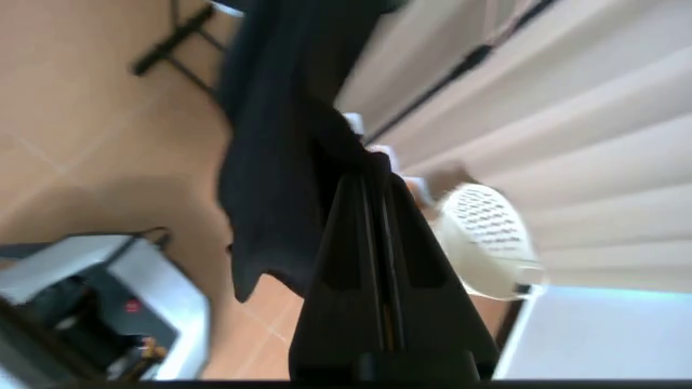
how far away is the surface at 611,323 from the camera in this shot
(Unit: m)
1.19
Give the depth of the surface at 508,226 relative to the camera. (Unit: m)
1.35
The surface at 561,201 is how far from the camera? (Unit: m)
1.12
